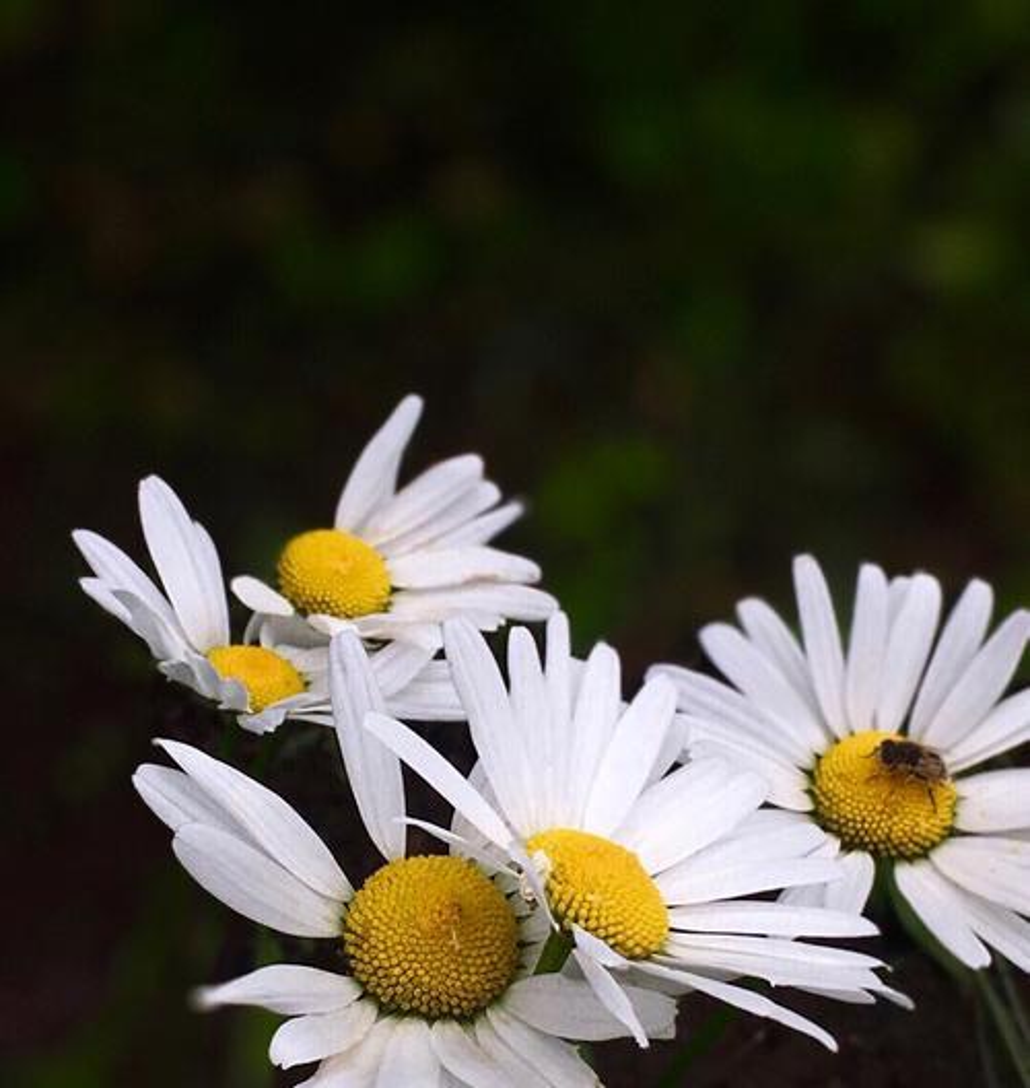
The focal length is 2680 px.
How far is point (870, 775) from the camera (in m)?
0.27
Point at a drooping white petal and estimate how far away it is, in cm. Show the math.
Position in the image: (365, 746)
Edges: (340, 633), (392, 858)
Apparent size = sqrt((392 - 340)**2 + (858 - 633)**2) = 231 px
Actual size ~ 2.0 cm
Distance = focal length * actual size / apparent size = 2680 * 2.0 / 231 = 23.2 cm
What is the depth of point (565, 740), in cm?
24.5
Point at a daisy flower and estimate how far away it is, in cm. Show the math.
Position in the image: (382, 930)
Edges: (163, 744), (588, 1086)
Apparent size = sqrt((588 - 163)**2 + (1086 - 744)**2) = 546 px
Actual size ~ 4.6 cm
Distance = focal length * actual size / apparent size = 2680 * 4.6 / 546 = 22.6 cm
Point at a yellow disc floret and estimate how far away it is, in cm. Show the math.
Position in the image: (431, 938)
Edges: (349, 909), (516, 965)
Apparent size = sqrt((516 - 349)**2 + (965 - 909)**2) = 176 px
Actual size ~ 1.5 cm
Distance = focal length * actual size / apparent size = 2680 * 1.5 / 176 = 22.8 cm
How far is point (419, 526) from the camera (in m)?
0.29
